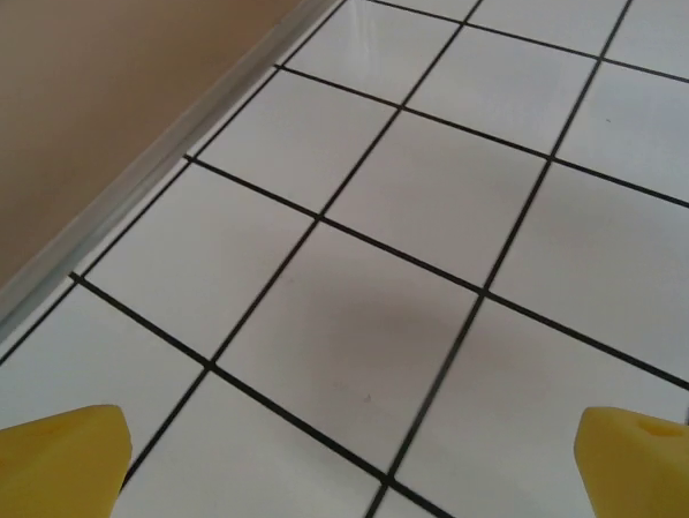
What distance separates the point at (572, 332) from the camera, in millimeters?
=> It's 216 millimeters away.
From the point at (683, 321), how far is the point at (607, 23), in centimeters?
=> ~22.9 centimeters
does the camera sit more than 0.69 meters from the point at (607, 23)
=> No.
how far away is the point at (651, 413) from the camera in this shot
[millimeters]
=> Approximately 194 millimeters.
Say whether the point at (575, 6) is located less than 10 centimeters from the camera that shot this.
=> No.
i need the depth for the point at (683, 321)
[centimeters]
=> It's 21.3 centimeters away.
